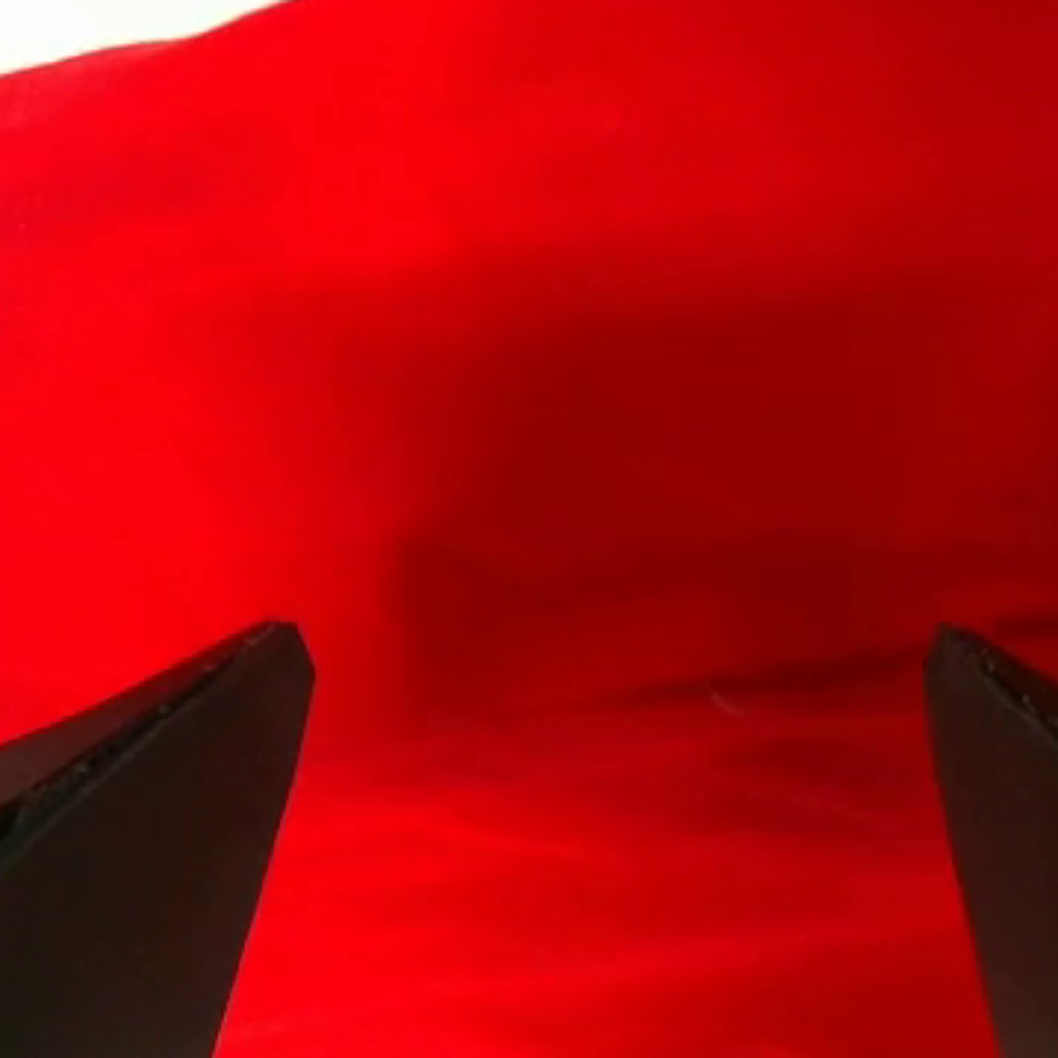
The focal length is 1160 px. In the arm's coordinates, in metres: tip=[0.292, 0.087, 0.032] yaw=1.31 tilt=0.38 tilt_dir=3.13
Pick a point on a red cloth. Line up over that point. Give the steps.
Red cloth: at (640, 305)
Where the gripper would land: (636, 558)
Error right in the image ≈ 0.000 m
Error up in the image ≈ 0.038 m
Image right, in the arm's axes = (cos(yaw), sin(yaw)) = (cos(1.31), sin(1.31)) = (0.258, 0.966)
Image up, in the arm's axes = (-sin(yaw), cos(yaw)) = (-0.966, 0.258)
Move = error right × image right + error up × image up = 0.000 × (0.258, 0.966) + 0.038 × (-0.966, 0.258) = (-0.037, 0.010) m
New position = tip + move = (0.292, 0.087) + (-0.037, 0.010) = (0.255, 0.097) m
Distance to move = √((-0.037)² + 0.010²) = 0.038 m
Lined up to begin with (within 0.02 m)? 0.038 ≥ 0.02, so no
